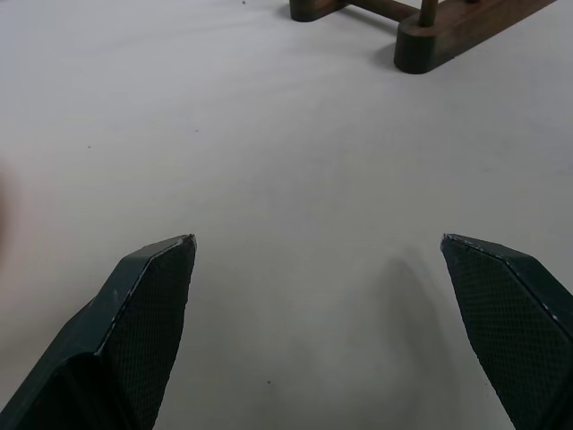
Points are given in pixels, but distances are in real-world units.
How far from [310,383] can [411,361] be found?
28 mm

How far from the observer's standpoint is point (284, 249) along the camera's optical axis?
0.400ft

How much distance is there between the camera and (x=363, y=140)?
6.05 inches

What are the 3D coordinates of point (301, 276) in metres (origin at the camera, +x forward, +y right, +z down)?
(0.115, 0.005, 0.019)

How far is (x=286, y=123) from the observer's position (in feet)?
0.546

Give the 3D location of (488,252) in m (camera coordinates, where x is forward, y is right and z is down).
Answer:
(0.080, 0.046, 0.008)

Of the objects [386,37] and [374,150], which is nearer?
[374,150]

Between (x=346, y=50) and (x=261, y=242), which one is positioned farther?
(x=346, y=50)

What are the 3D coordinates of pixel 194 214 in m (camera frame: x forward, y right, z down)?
(0.135, -0.035, -0.001)

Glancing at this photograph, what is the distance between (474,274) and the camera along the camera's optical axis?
0.277 ft

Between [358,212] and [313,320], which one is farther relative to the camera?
[358,212]

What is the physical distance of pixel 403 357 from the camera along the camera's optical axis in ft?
0.317

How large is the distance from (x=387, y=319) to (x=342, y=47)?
0.546ft

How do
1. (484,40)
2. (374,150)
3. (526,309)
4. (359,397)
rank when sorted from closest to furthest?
(526,309)
(359,397)
(374,150)
(484,40)

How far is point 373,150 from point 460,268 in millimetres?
71

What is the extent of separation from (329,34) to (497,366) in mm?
208

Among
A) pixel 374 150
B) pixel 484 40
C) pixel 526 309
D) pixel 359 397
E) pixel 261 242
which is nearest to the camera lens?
pixel 526 309

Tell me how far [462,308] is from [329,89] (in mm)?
130

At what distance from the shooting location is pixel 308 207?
0.437ft

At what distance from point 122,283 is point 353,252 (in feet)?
0.245

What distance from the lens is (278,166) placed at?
0.489 ft

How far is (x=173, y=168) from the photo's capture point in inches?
6.03

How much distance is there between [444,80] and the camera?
177 millimetres
